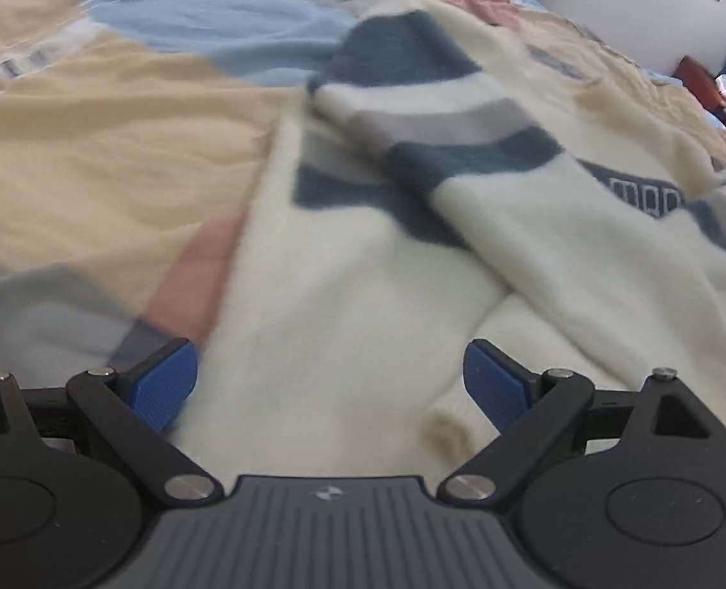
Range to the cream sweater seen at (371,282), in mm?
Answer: 230 mm
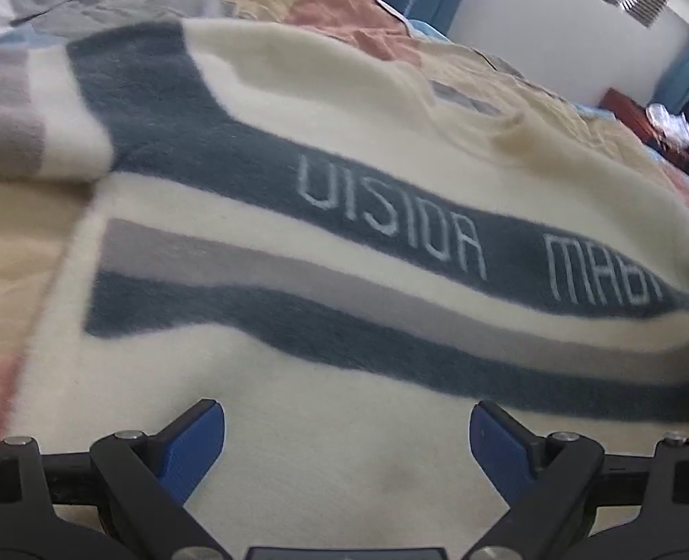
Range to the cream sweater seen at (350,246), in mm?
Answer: 262 mm
